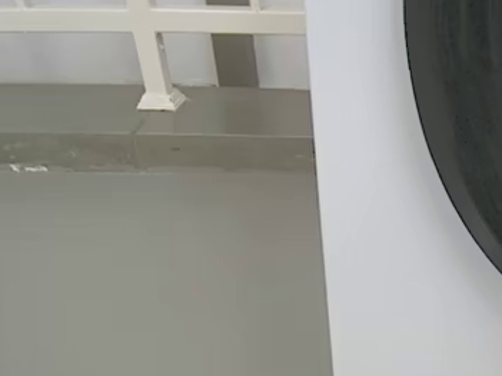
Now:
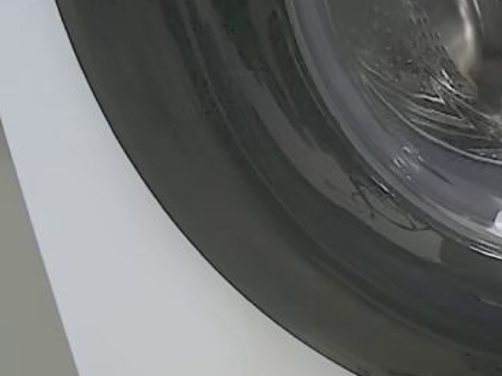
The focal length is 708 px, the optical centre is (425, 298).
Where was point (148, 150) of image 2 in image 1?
[457, 167]
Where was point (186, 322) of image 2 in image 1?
[438, 323]
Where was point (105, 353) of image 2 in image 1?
[358, 357]
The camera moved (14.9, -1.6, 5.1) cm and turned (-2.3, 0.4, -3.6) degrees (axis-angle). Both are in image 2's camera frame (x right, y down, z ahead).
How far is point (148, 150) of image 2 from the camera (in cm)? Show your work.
Match in image 1: (457, 167)
Lens distortion: small
Corrected for the turn = (457, 167) rotated by (2.3, -0.4, 3.6) degrees = (461, 140)
Shift in x = 461 - 148 = 313 px
Pixels from centre = 461 - 425 = 36 px
Depth = (focal length * move right - pixels from centre * move ahead) / shift = (708 * 14.9 - 36 * 5.1) / 313 = (10549.2 - 183.6) / 313 = 10365.6 / 313 = 33.1 cm
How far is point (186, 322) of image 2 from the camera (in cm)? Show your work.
Match in image 1: (438, 323)
Lens distortion: small
Corrected for the turn = (438, 323) rotated by (2.3, -0.4, 3.6) degrees = (432, 295)
Shift in x = 432 - 186 = 246 px
Pixels from centre = 432 - 425 = 7 px
Depth = (focal length * move right - pixels from centre * move ahead) / shift = (708 * 14.9 - 7 * 5.1) / 246 = (10549.2 - 35.7) / 246 = 10513.5 / 246 = 42.7 cm
